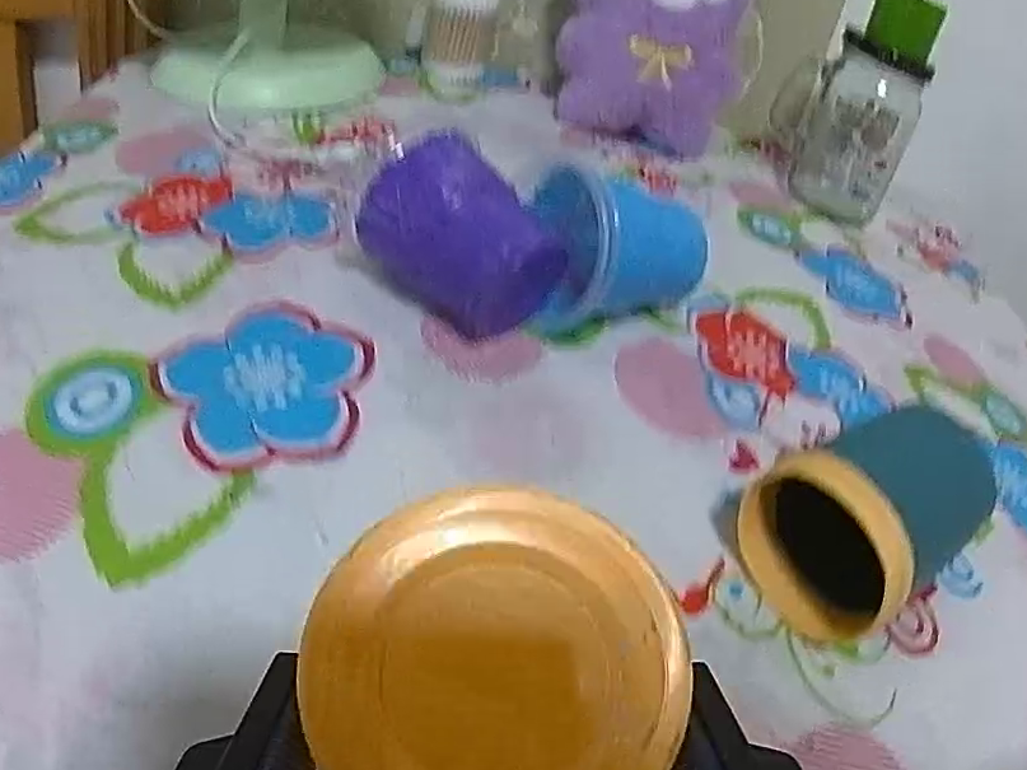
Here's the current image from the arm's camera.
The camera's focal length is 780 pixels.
[request] Setting something down next to the blue cup located at (635, 245) but not between the purple cup located at (444, 222) and the blue cup located at (635, 245), which side of the blue cup located at (635, 245) should it go, right or left?
A: right
B: left
[reply] A
[request] Suppose a bug flipped the camera feed horizontally. Would the blue cup located at (635, 245) then show up to the right or left of the purple cup located at (444, 222)?
A: right
B: left
[reply] B
